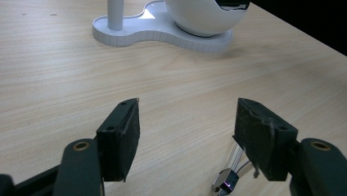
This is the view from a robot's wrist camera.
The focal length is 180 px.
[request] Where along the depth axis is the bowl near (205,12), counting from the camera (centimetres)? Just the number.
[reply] 23.5
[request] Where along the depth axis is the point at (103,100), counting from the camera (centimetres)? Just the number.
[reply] 16.7
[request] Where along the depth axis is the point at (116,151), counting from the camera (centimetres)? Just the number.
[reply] 6.7
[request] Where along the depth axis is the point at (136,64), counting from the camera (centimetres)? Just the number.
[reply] 21.7
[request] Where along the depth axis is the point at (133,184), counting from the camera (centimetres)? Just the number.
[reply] 12.3
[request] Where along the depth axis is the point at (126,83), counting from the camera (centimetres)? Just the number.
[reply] 19.0
